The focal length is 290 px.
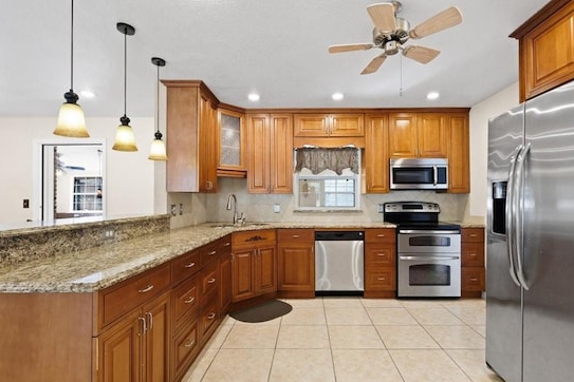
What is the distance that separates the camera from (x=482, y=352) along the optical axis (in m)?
2.19

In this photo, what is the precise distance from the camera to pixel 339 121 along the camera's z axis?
400cm

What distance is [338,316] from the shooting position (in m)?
3.04

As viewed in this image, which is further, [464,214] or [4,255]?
[464,214]

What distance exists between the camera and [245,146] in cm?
406

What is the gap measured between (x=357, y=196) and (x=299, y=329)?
2099mm

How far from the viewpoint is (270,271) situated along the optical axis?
3595mm

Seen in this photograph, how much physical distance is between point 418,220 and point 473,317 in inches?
55.8

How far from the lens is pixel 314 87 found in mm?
3253

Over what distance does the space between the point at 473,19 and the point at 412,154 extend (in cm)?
207

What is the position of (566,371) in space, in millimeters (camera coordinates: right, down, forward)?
(1335, 866, 1284)

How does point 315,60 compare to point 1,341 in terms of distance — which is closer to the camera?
point 1,341

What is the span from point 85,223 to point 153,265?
81 cm

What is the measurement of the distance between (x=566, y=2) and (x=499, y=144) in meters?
0.90

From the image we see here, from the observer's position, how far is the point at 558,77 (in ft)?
5.83

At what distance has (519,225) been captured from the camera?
153 cm

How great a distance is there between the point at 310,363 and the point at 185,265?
1167 mm

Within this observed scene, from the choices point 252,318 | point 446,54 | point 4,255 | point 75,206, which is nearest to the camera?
point 4,255

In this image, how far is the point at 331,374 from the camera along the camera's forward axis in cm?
200

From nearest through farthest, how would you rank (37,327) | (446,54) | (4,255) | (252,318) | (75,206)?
(37,327)
(4,255)
(446,54)
(252,318)
(75,206)

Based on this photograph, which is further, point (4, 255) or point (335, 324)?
point (335, 324)

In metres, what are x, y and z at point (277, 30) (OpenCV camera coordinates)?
(-0.06, -1.18, 2.21)

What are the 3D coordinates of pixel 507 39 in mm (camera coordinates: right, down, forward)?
(1721, -1176, 2209)
